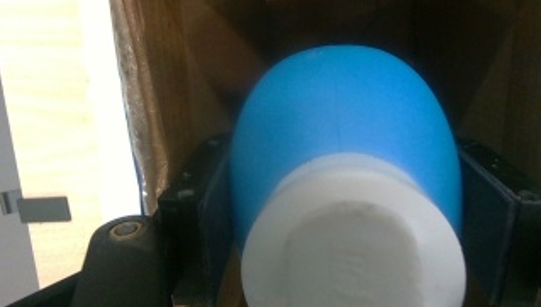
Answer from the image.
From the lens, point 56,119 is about 30.1 centimetres away.
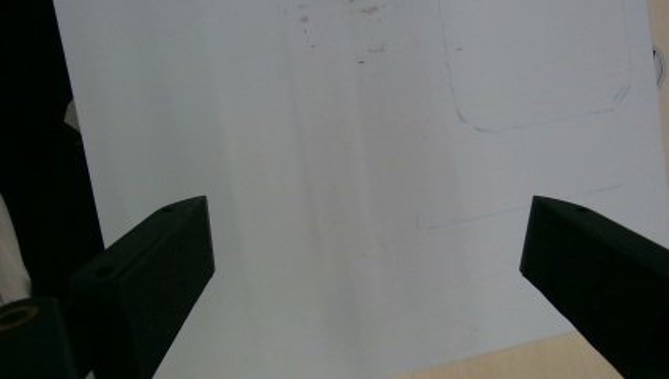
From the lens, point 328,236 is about 30.6 centimetres away.
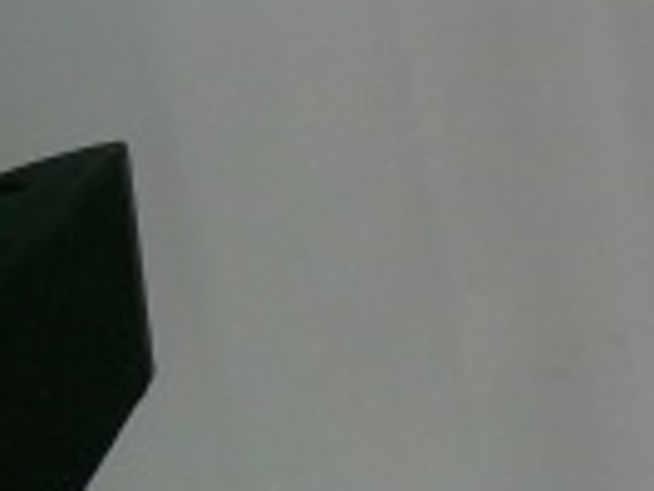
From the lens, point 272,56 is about 31.8 centimetres away.
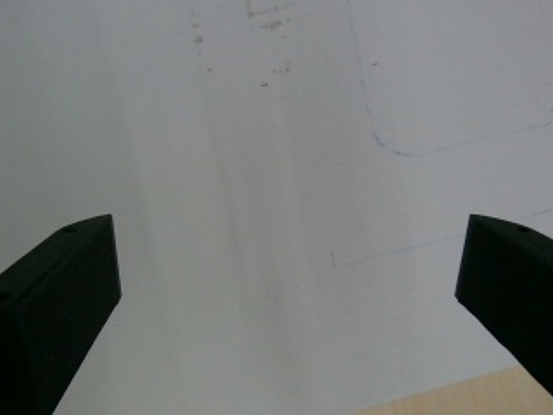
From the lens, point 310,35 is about 30.6 centimetres away.
